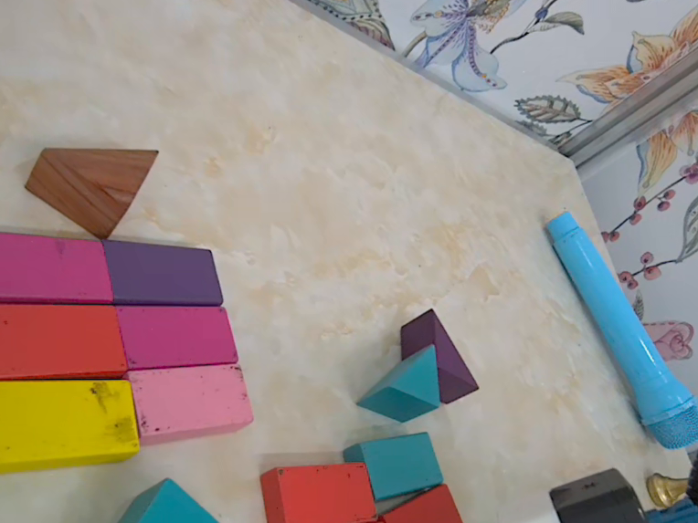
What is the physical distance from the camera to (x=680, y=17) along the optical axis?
72.6 cm

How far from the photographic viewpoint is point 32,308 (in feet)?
0.770

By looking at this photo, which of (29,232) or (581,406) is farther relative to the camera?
(581,406)

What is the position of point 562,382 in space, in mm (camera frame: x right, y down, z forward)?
(179, 101, 542)

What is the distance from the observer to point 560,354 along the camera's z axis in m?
0.567

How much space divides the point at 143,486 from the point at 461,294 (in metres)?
0.311

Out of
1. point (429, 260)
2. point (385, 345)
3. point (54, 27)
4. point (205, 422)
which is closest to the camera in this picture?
point (205, 422)

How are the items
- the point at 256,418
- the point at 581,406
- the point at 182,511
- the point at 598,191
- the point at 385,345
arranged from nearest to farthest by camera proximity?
the point at 182,511 → the point at 256,418 → the point at 385,345 → the point at 581,406 → the point at 598,191

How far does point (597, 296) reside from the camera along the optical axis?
2.052 ft

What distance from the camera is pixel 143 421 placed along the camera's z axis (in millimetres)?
246

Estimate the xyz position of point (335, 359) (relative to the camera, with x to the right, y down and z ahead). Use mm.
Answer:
(-9, 56, 366)

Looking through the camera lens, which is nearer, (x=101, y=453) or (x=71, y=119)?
(x=101, y=453)

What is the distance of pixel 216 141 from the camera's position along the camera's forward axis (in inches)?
15.12

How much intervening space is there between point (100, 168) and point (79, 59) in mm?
96

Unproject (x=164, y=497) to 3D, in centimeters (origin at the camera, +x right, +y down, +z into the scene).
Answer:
(-7.1, 8.5, 22.0)

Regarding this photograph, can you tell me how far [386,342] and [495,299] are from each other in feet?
0.520

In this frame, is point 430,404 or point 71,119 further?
point 430,404

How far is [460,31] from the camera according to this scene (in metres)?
0.664

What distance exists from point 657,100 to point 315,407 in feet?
2.109

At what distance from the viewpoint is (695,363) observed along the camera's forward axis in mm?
725

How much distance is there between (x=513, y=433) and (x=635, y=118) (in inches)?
19.75

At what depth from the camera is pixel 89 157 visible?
272mm

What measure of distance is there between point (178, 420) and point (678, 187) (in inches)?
27.80
